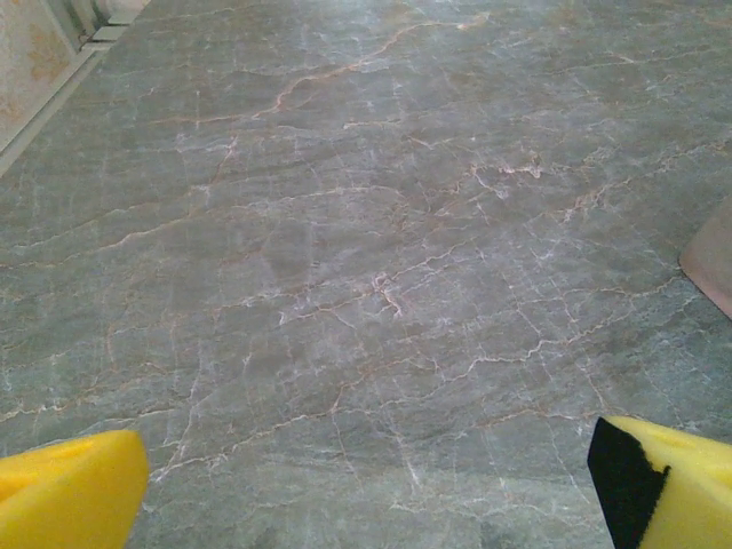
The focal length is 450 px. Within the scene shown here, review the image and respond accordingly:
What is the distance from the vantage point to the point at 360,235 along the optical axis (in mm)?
215

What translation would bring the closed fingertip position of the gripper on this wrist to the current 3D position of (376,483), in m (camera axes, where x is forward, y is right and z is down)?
(0.056, 0.004, 0.034)

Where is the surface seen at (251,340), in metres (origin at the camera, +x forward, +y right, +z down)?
(0.184, -0.045, 0.026)

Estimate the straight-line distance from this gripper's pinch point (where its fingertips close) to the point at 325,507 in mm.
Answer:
67

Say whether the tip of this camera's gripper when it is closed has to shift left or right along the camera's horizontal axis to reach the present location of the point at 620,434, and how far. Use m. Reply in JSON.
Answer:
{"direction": "right", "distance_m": 0.050}

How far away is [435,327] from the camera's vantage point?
18.3 centimetres

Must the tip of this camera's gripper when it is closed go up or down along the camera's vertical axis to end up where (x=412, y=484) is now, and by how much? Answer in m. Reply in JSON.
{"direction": "down", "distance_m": 0.034}

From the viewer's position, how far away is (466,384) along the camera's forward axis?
16.8 centimetres

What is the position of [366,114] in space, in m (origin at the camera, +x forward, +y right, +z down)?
(0.273, 0.004, -0.098)

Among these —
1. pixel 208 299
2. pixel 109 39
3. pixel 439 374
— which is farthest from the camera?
pixel 109 39

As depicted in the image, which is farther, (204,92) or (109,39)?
(109,39)

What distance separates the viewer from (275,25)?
35.2cm

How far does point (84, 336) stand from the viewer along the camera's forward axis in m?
0.189

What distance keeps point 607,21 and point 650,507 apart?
362 mm

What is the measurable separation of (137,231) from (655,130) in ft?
0.937

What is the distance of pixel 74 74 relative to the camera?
0.323 metres

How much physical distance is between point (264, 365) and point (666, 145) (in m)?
0.239

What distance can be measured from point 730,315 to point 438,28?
271 millimetres

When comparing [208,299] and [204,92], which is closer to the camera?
[208,299]

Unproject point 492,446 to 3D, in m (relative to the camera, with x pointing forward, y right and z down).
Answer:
(0.154, 0.045, 0.059)

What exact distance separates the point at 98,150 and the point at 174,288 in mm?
126

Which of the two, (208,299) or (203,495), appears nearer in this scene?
(203,495)

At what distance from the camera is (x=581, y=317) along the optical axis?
182mm

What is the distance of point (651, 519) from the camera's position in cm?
8.1

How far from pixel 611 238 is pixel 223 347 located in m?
0.179

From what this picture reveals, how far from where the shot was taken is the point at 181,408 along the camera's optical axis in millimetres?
168

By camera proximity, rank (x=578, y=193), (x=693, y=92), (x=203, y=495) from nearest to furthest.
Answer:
(x=203, y=495) < (x=578, y=193) < (x=693, y=92)
